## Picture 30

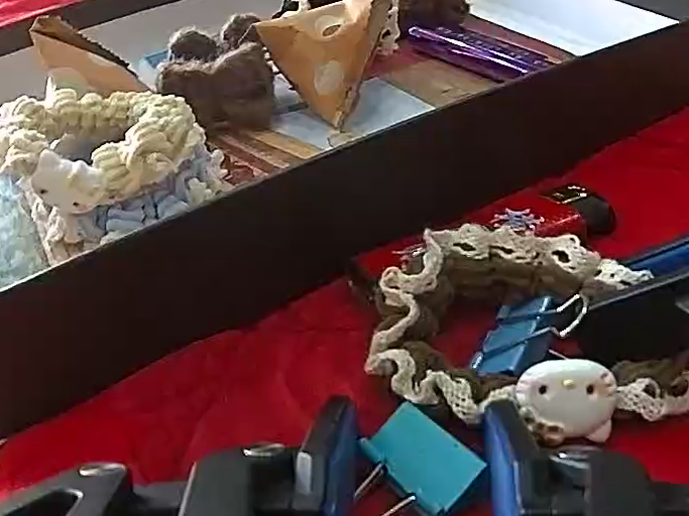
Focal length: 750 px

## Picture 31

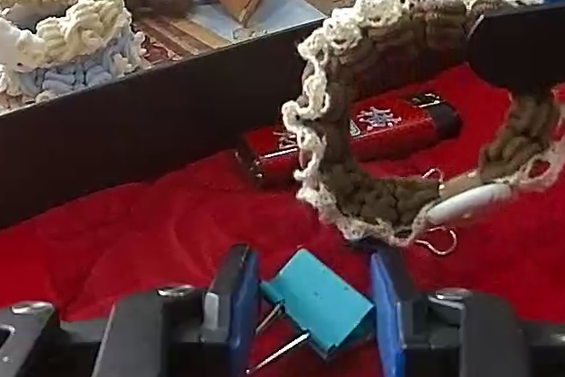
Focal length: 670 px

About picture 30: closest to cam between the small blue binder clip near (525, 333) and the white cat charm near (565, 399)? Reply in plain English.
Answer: Looks like the white cat charm.
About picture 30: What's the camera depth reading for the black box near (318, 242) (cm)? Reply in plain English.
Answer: Around 20.4 centimetres.
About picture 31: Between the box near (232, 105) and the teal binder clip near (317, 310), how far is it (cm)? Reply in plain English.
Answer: Just about 9.3 centimetres.
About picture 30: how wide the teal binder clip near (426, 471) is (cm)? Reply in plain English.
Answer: Close to 1.7 centimetres.
